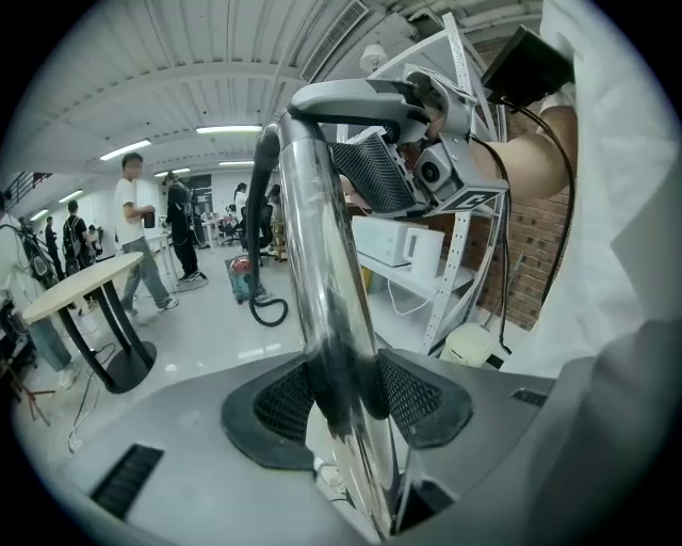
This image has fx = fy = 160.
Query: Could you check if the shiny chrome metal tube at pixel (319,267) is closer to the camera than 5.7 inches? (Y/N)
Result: Y
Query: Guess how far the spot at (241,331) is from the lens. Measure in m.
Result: Looks like 1.186 meters.
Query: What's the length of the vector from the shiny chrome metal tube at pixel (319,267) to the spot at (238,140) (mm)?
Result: That's roughly 5401 millimeters.
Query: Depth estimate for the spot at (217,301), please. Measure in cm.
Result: It's 154.8 centimeters away.
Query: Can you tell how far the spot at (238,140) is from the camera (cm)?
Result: The camera is 308.4 centimeters from the spot at (238,140).
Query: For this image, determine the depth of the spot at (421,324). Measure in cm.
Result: The spot at (421,324) sits about 107.3 centimeters away.
